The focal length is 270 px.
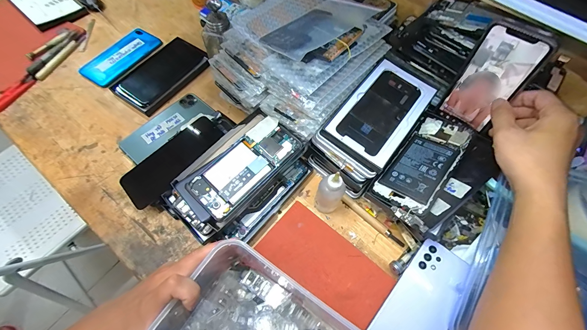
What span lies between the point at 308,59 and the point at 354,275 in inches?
11.62

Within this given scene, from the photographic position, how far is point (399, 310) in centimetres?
33.8

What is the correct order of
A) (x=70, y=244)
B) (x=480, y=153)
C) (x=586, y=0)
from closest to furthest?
(x=586, y=0) → (x=480, y=153) → (x=70, y=244)

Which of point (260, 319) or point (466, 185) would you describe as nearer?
point (260, 319)

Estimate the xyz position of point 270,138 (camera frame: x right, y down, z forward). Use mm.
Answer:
(-33, -39, 397)

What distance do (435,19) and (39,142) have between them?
64.4 cm

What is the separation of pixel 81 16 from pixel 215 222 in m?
0.58

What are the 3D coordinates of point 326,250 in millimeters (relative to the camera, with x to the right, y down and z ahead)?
(46, 121, 383)

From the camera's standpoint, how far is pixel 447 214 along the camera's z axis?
1.113 feet

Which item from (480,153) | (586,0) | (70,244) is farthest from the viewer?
(70,244)

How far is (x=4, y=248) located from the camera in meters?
0.64

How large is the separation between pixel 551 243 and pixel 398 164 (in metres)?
0.17

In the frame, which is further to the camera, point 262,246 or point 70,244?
point 70,244

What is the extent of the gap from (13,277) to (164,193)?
0.49 metres

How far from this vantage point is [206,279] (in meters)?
0.34

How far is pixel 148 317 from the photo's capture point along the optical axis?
266 mm

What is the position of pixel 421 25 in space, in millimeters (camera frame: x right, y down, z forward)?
(189, -208, 403)

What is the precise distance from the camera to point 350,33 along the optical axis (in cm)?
37.0

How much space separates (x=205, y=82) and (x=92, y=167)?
0.24 meters

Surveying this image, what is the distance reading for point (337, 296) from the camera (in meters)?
0.36

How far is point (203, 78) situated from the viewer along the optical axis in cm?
52.4

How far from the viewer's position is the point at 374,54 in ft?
1.30
